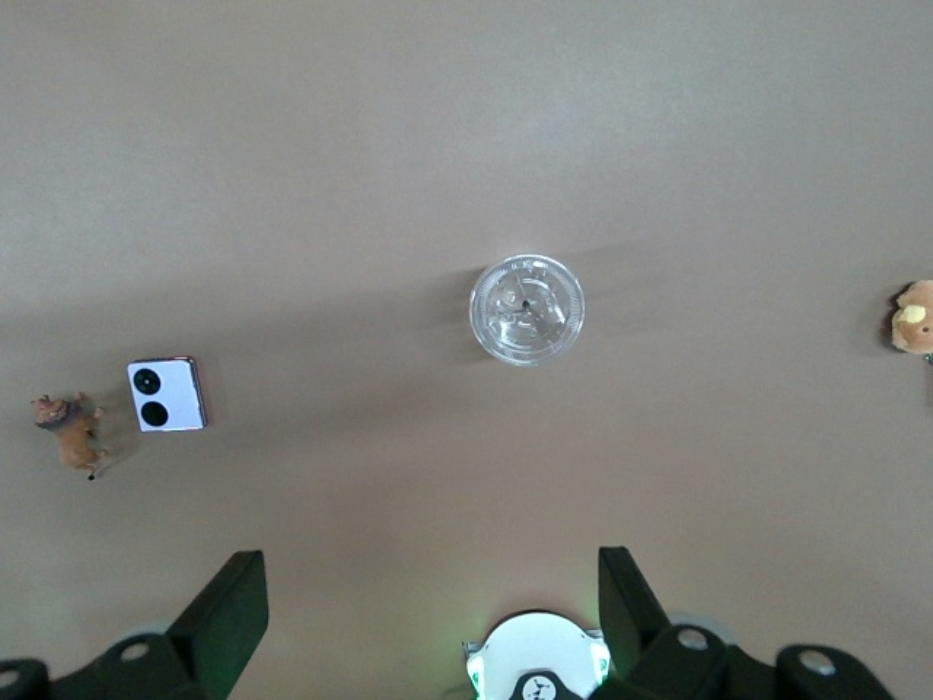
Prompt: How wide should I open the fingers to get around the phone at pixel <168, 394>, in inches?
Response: I'd put it at 3.1 in.

